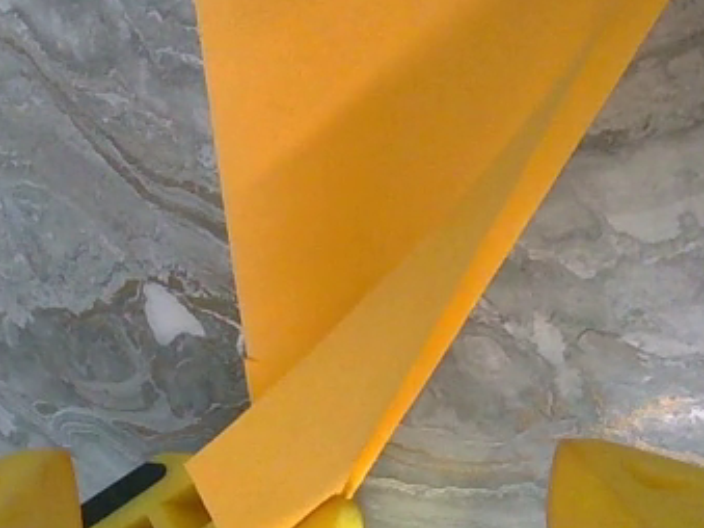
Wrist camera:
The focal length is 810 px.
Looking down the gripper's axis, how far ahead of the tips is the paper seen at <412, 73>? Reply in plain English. Depth-wise, along the approach, the paper seen at <412, 73> lies in front of the fingers by 62 mm.
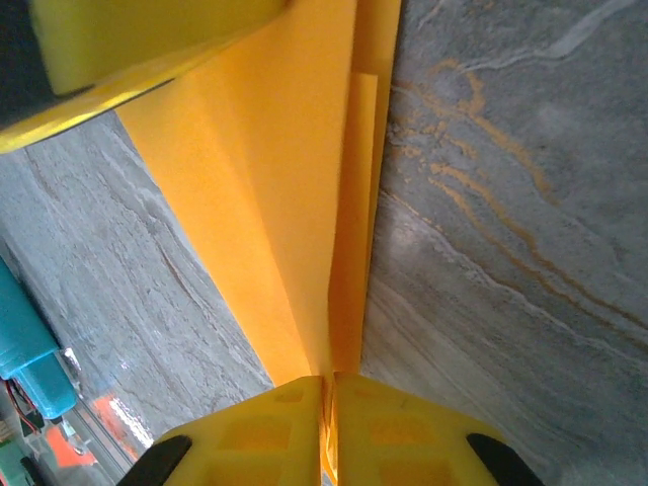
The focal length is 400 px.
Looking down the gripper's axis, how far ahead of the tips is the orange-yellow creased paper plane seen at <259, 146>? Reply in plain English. Depth-wise, along the approach, the orange-yellow creased paper plane seen at <259, 146> lies in front of the fingers by 14 mm.
